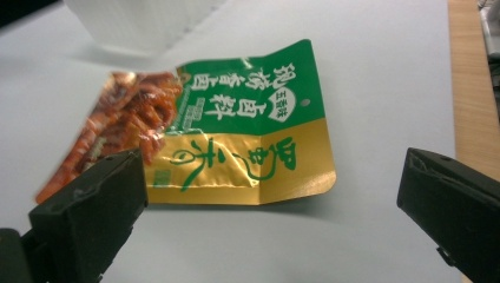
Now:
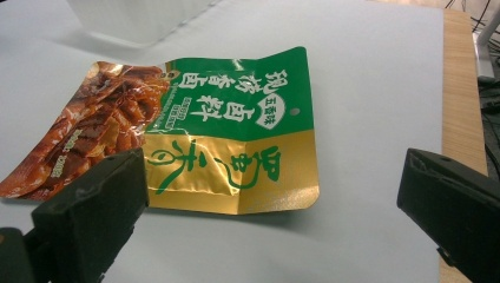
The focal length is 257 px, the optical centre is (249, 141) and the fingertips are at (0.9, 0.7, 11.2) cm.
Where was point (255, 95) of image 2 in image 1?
[265, 90]
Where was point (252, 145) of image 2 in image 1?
[267, 138]
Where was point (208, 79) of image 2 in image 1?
[218, 79]
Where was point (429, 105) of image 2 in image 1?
[439, 86]
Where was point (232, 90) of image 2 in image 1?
[243, 87]
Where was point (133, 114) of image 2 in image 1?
[151, 119]
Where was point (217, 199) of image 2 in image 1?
[239, 192]
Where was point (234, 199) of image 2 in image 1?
[254, 191]
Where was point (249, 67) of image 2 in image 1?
[257, 64]
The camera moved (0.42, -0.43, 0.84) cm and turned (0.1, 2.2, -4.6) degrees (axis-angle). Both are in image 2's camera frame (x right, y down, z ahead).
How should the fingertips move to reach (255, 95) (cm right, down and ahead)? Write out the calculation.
Same point in image 1: (265, 90)
Lens distortion: small
With the camera's turn undone = (265, 90) rotated by (-0.1, -2.2, 4.6) degrees = (259, 92)
Parallax in x = 259 − 255 = 4 px, too small to triangulate
Estimated depth ≈ 23.4 cm
Right of the camera = (x − centre x) × depth / focal length = (255 − 249) × 23.4 / 257 = 0.5 cm
Down from the camera = (y − centre y) × depth / focal length = (95 − 141) × 23.4 / 257 = -4.2 cm
From the fingertips = (right, down, depth) − fingertips = (0.5, -4.2, 23.4) − (0.9, 0.7, 11.2) = (-0.4, -4.9, 12.2) cm
Between the fingers? no
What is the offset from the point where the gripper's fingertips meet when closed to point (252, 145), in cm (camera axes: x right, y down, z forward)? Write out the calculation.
Same point in image 1: (267, 138)
Lens distortion: small
With the camera's turn undone = (267, 138) rotated by (-0.1, -2.2, 4.6) degrees = (257, 140)
Parallax in x = 257 − 252 = 5 px, too small to triangulate
Estimated depth ≈ 19.8 cm
Right of the camera = (x − centre x) × depth / focal length = (252 − 249) × 19.8 / 257 = 0.2 cm
Down from the camera = (y − centre y) × depth / focal length = (145 − 141) × 19.8 / 257 = 0.3 cm
From the fingertips = (right, down, depth) − fingertips = (0.2, 0.3, 19.8) − (0.9, 0.7, 11.2) = (-0.7, -0.4, 8.6) cm
Between the fingers? no
